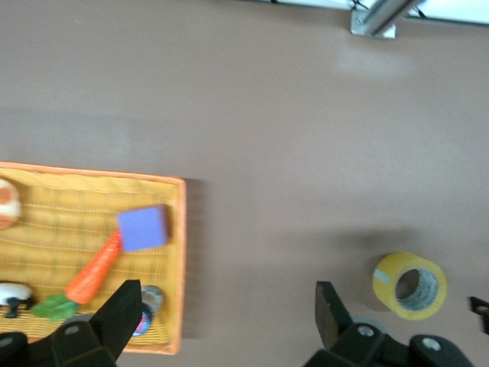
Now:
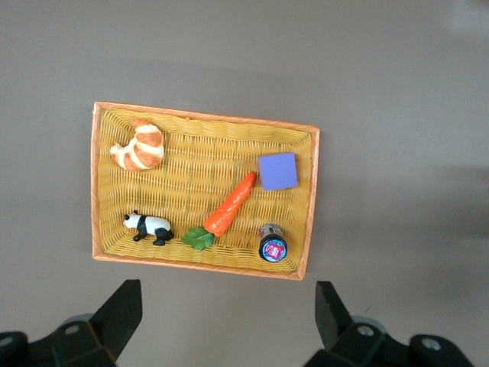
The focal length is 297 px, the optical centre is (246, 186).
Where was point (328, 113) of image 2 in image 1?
[208, 160]
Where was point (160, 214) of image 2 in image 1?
[21, 279]
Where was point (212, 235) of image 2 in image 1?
[75, 302]
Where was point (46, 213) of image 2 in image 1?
out of view
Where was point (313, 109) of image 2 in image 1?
[192, 156]
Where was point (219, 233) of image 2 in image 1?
[84, 300]
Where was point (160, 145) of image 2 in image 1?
[11, 202]
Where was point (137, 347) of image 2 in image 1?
out of view
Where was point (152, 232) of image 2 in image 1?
[4, 303]
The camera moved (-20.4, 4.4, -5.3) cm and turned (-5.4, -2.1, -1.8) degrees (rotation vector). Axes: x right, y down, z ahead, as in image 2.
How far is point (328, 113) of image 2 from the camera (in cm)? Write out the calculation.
In image 1: (208, 160)
Lens distortion: small
Corrected for the turn = (208, 160) rotated by (5.4, 2.1, 1.8) degrees = (220, 131)
Parallax in x = 220 - 328 = -108 px
Pixels from centre = 220 - 246 = -26 px
Depth = (focal length * move right - pixels from centre * move ahead) / parallax = (297 * (-20.4) - (-26) * (-5.3)) / (-108) = (-6058.8 - 137.8) / (-108) = -6196.6 / (-108) = 57.4 cm
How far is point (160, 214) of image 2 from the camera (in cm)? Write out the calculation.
In image 1: (21, 279)
Lens distortion: small
Corrected for the turn = (21, 279) rotated by (5.4, 2.1, 1.8) degrees = (40, 241)
Parallax in x = 40 - 160 = -120 px
Pixels from centre = 40 - 246 = -206 px
Depth = (focal length * move right - pixels from centre * move ahead) / parallax = (297 * (-20.4) - (-206) * (-5.3)) / (-120) = (-6058.8 - 1091.8) / (-120) = -7150.6 / (-120) = 59.6 cm
